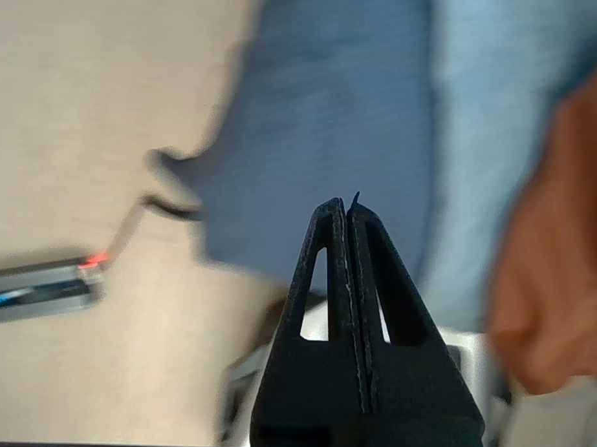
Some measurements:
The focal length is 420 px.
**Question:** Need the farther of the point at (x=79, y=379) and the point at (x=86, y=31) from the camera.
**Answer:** It's the point at (x=79, y=379).

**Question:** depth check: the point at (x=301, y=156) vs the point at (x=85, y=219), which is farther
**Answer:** The point at (x=85, y=219) is more distant.

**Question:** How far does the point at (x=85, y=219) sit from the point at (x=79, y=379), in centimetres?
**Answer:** Looks like 39.7cm.

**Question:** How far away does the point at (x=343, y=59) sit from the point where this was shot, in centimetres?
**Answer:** 31.7cm, roughly.

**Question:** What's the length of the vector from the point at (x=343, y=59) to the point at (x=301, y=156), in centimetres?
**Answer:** I'd say 8.1cm.

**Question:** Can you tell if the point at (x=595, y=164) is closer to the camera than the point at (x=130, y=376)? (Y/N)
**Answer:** Y.

